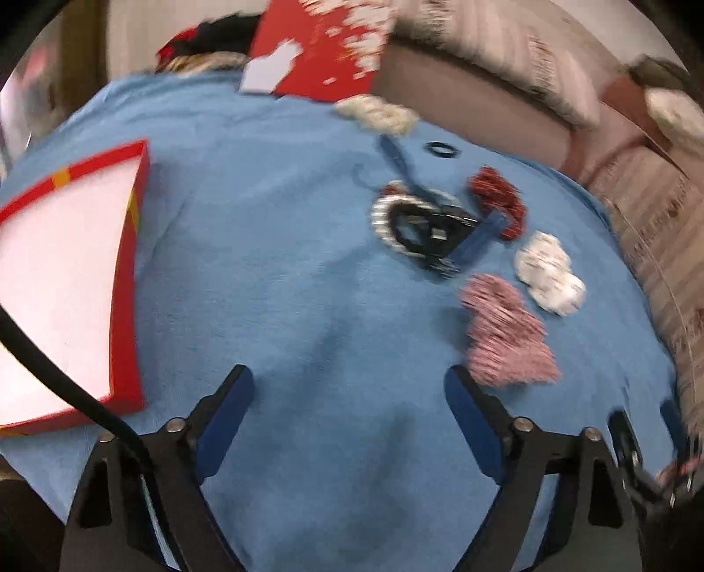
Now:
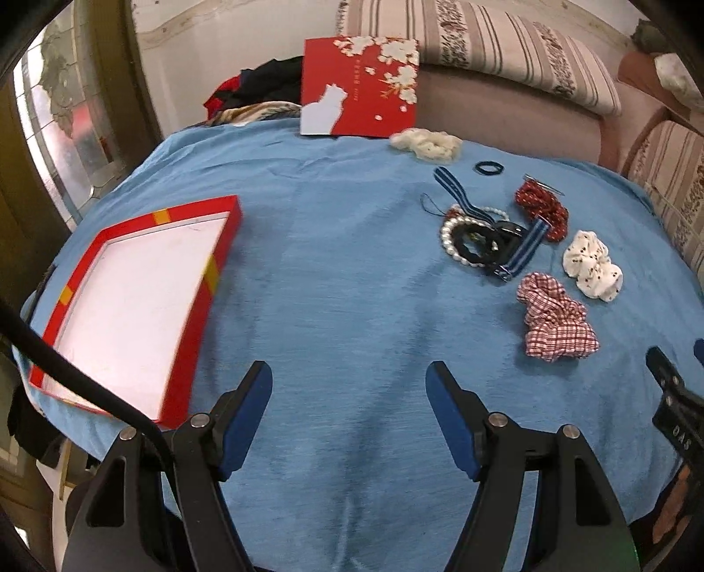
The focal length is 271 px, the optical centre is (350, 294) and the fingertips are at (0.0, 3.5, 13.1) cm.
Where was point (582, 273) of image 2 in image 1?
[537, 280]
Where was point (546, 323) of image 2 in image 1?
[495, 341]
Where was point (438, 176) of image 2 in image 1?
[380, 147]
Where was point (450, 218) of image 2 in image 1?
[386, 194]
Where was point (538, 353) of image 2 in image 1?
[483, 379]
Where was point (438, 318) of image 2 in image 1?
[352, 320]
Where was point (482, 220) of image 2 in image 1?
[425, 202]
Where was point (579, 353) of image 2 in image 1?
[534, 382]
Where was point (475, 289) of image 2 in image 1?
[406, 284]
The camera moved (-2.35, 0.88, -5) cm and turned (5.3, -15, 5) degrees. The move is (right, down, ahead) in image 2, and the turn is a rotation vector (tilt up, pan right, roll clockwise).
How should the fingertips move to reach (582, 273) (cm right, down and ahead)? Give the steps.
In image 1: (537, 280)
Lens distortion: too large to triangulate
Estimated depth ≈ 20.7 cm
Right of the camera ≈ 24.6 cm
Down from the camera ≈ -2.2 cm
Offset = (right, down, depth) − fingertips = (24.6, -2.2, 20.7) − (0.0, 3.5, 13.1) = (24.6, -5.7, 7.6) cm
Would the fingertips close on that exact spot? no
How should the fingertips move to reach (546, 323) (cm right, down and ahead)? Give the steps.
In image 1: (495, 341)
Lens distortion: too large to triangulate
Estimated depth ≈ 16.6 cm
Right of the camera ≈ 14.9 cm
Down from the camera ≈ 2.3 cm
Offset = (right, down, depth) − fingertips = (14.9, 2.3, 16.6) − (0.0, 3.5, 13.1) = (14.9, -1.2, 3.5) cm
Would the fingertips close on that exact spot? no
